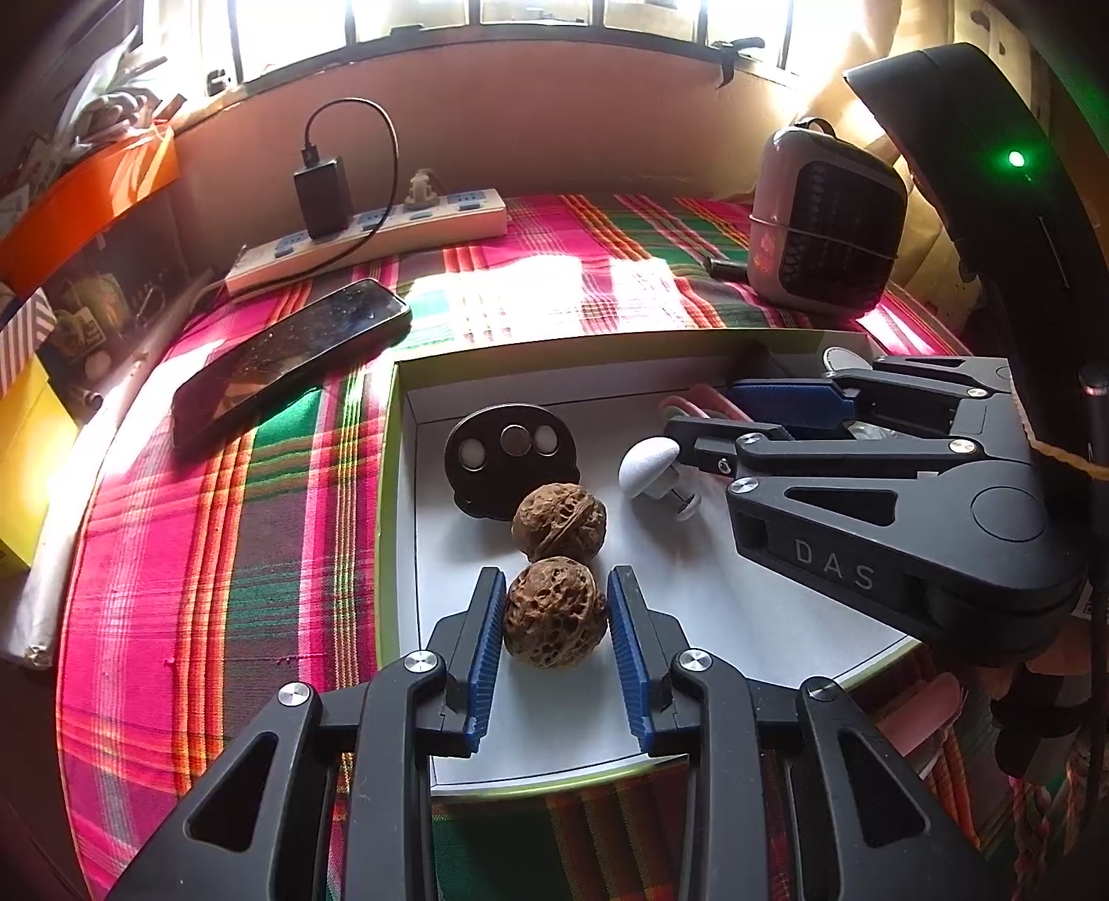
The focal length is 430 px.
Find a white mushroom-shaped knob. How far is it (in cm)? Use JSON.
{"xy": [649, 470], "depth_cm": 14.0}
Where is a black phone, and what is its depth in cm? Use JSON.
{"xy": [355, 320], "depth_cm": 21.8}
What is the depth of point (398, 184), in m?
0.38
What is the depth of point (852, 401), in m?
0.12
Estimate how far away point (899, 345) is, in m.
0.25
